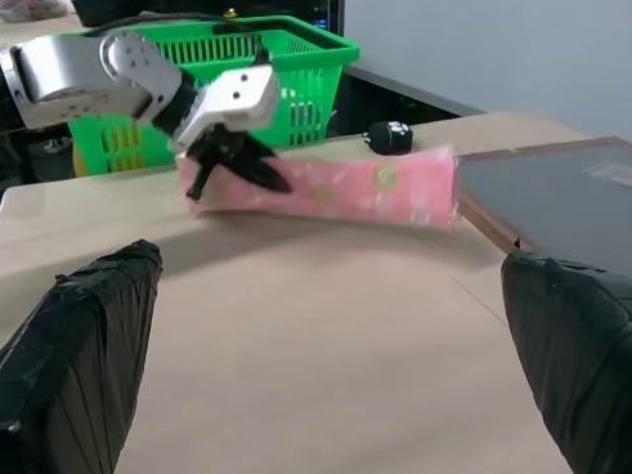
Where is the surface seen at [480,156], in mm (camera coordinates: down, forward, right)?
(-94, 608, 192)

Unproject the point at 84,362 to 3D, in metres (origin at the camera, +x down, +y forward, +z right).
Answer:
(0.016, 0.064, -0.030)

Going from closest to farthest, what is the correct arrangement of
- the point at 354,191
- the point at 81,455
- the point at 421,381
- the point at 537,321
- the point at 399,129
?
the point at 81,455
the point at 537,321
the point at 421,381
the point at 354,191
the point at 399,129

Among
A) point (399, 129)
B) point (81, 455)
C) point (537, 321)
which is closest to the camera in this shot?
point (81, 455)

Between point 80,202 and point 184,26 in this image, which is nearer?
point 80,202

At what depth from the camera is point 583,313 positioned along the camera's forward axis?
0.077 m

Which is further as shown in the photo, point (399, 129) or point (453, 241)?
point (399, 129)

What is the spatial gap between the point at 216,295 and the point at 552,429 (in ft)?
1.114

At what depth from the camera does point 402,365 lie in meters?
0.343

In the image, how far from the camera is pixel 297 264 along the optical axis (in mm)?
439

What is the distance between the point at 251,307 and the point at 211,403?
0.094 m

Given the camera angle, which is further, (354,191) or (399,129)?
(399,129)

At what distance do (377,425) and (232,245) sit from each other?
0.725ft

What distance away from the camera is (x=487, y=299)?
1.315 feet

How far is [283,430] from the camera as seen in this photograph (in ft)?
0.978

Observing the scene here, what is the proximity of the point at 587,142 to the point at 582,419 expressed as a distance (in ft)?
2.136

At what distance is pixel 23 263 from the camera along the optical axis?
44.8 cm

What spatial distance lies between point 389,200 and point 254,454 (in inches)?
9.71

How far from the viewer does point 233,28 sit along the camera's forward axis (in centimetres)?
82.1

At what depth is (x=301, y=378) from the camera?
1.096 ft

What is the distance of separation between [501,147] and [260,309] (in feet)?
1.419

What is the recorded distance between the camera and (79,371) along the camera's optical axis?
63mm

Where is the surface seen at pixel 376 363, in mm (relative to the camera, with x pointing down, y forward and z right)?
(84, 344, 40)
